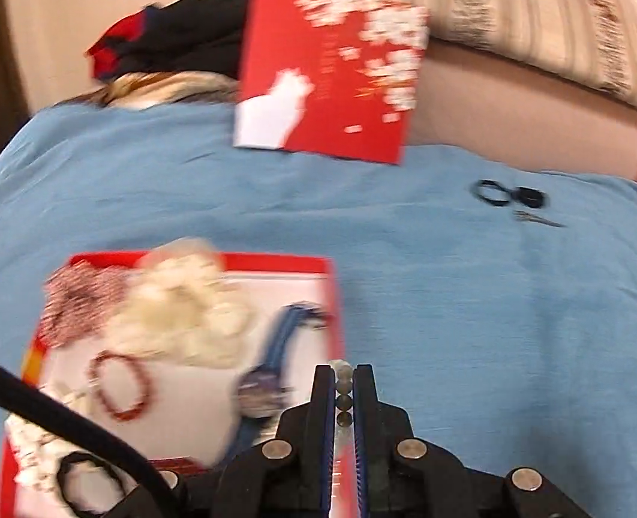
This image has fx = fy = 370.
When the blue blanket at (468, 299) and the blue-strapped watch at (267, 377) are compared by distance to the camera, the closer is the blue-strapped watch.
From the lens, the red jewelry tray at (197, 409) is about 24.4 cm away.
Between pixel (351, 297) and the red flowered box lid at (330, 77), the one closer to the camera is pixel (351, 297).
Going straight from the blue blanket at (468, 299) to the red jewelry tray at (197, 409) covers 26.2 cm.
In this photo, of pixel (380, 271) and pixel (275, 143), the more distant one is pixel (275, 143).
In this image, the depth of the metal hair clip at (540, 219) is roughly 43.4 cm.
